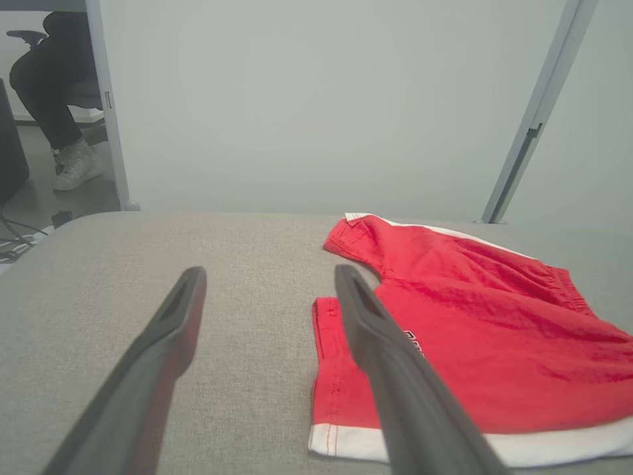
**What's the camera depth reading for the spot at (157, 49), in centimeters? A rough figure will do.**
66 centimetres

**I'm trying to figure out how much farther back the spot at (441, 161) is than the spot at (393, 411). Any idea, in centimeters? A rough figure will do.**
80 centimetres

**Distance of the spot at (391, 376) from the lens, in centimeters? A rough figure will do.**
7 centimetres

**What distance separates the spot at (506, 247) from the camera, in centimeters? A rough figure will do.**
52 centimetres

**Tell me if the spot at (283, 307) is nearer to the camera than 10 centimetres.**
no

